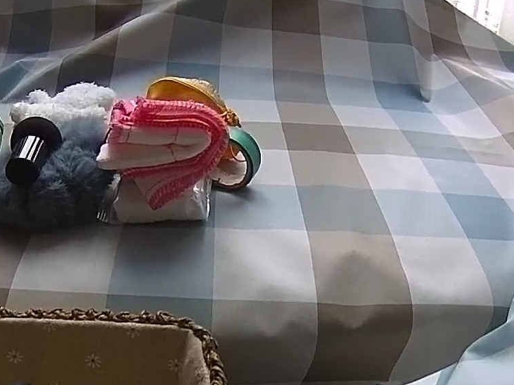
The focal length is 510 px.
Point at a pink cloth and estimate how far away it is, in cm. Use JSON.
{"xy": [165, 145], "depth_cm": 31.2}
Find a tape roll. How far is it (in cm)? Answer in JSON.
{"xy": [234, 174], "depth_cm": 38.8}
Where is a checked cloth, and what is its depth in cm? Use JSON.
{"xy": [447, 223], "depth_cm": 35.8}
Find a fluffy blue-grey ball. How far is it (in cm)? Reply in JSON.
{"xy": [66, 192], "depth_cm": 32.3}
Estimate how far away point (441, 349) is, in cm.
30.0
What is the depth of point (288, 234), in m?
0.340
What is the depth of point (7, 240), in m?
0.332
